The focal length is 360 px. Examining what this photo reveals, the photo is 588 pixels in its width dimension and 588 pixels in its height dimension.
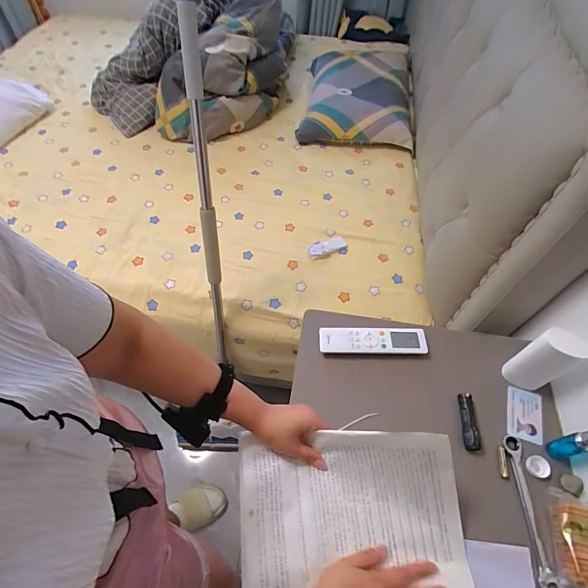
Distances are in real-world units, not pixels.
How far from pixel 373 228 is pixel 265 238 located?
1.099 feet

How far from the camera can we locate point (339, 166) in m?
1.221

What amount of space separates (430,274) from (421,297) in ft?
0.230

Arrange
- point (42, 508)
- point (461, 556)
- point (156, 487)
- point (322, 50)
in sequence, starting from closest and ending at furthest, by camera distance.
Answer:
point (42, 508), point (461, 556), point (156, 487), point (322, 50)

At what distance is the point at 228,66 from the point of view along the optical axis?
44.27 inches

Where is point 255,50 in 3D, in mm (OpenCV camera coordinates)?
(-124, -781, 1150)

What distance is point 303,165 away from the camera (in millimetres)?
1238

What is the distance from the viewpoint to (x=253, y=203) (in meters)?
1.146

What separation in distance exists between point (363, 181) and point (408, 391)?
75.5 cm

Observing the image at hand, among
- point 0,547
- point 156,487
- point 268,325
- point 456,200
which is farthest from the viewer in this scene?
point 268,325

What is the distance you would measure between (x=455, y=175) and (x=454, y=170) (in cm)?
2.8

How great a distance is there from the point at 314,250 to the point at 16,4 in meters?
2.064

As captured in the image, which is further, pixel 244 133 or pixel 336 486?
pixel 244 133

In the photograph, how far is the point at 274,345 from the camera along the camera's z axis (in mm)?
992

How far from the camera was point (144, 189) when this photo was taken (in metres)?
1.163

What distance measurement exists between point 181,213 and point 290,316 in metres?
0.483

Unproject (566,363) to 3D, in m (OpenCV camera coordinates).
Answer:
(0.422, 0.108, 0.557)

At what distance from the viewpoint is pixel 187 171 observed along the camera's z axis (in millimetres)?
1194

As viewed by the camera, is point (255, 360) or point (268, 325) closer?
point (268, 325)

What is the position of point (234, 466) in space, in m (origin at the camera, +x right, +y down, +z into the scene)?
(-0.206, 0.601, 1.249)

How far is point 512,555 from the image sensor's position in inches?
19.24

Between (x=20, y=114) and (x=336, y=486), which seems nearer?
(x=336, y=486)

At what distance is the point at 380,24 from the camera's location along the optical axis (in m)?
1.474
